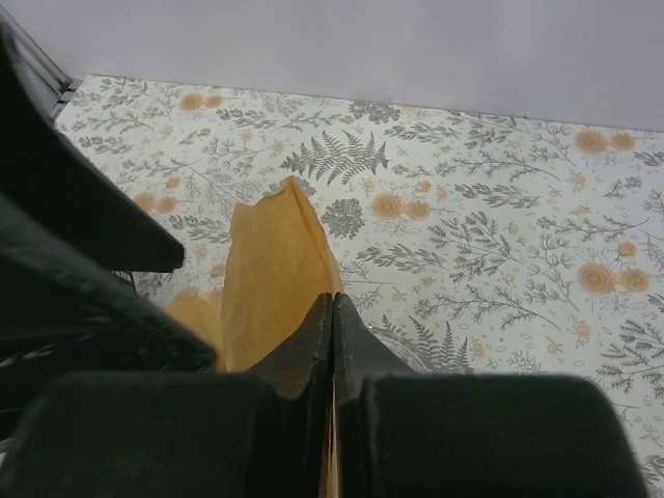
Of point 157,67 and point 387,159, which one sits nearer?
point 387,159

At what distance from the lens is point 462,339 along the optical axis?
1.497ft

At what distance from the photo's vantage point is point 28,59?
0.709 metres

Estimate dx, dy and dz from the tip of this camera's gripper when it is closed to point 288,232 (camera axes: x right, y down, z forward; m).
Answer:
(-0.019, -0.028, 0.026)

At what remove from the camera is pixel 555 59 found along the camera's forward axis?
49.0cm

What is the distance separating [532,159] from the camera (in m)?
0.547

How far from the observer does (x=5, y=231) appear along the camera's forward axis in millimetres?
86

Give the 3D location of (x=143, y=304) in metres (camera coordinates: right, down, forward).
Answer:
(-0.054, 0.014, 0.113)

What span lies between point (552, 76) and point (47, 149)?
55.6cm

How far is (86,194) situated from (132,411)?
0.174m

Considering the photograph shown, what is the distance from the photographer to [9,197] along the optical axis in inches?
6.37

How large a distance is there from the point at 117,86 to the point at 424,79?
1.767 ft

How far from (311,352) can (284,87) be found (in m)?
0.633

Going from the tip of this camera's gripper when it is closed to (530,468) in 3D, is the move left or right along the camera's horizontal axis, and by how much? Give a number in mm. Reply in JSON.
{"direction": "right", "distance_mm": 16}

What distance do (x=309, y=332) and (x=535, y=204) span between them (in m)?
0.496

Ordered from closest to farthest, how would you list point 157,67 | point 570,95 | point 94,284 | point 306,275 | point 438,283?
1. point 94,284
2. point 306,275
3. point 438,283
4. point 570,95
5. point 157,67

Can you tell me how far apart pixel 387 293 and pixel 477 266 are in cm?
11.4

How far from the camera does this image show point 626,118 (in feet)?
1.766

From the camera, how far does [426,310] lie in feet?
1.561

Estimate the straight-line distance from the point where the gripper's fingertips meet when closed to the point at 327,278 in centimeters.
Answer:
1.2

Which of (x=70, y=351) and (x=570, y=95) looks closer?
(x=70, y=351)

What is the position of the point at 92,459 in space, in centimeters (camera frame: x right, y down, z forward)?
(-1.8, 1.5, 3.0)

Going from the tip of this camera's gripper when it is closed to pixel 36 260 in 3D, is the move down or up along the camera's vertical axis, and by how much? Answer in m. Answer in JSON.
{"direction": "up", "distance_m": 0.018}

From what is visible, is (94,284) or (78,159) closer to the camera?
(94,284)

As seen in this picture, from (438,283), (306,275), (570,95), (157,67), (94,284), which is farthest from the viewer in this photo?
(157,67)

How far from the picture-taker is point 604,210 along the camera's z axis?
1.648 ft

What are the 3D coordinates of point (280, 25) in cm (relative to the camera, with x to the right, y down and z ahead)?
(-7.5, -30.9, 54.6)
